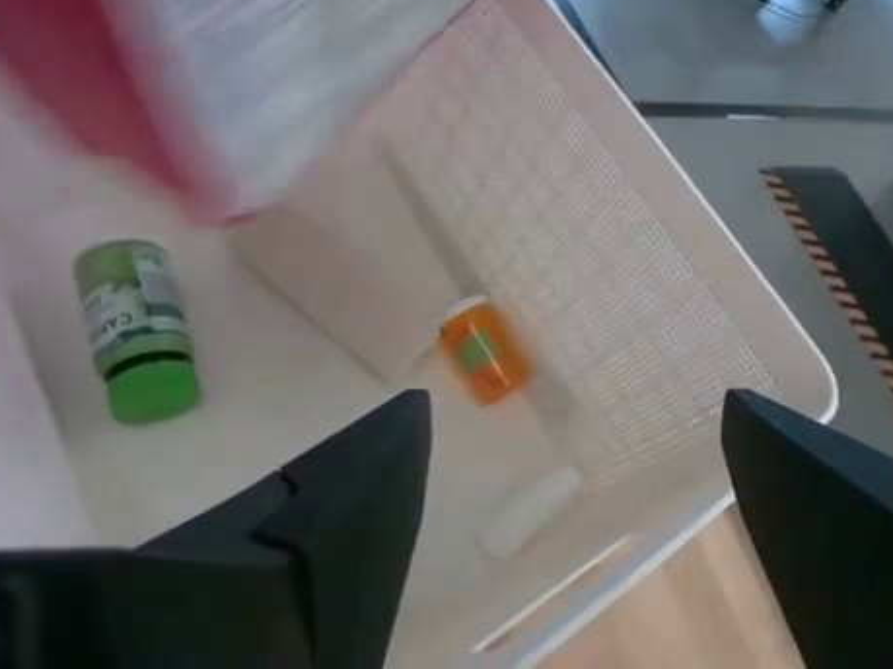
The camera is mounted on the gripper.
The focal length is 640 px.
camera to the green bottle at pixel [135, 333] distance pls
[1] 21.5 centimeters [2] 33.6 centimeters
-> 2
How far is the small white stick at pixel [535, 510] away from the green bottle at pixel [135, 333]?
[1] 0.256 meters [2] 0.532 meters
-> 1
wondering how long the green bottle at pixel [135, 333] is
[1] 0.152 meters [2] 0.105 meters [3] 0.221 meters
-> 2
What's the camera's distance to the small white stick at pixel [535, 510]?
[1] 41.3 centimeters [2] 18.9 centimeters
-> 1
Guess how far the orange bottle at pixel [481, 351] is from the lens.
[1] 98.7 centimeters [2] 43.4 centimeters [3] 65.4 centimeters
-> 2
